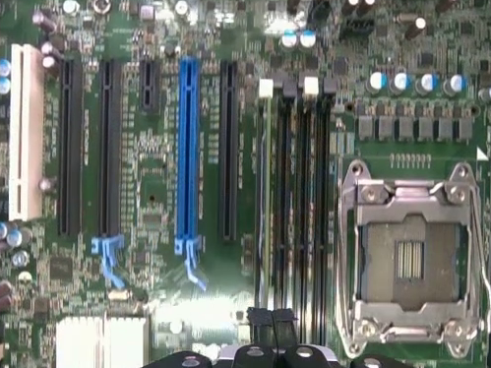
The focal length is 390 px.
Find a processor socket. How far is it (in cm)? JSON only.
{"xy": [415, 256], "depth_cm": 20.1}
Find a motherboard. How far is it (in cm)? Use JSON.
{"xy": [206, 154], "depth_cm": 20.3}
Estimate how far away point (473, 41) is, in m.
0.20
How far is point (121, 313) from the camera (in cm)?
20.2
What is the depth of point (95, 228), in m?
0.20
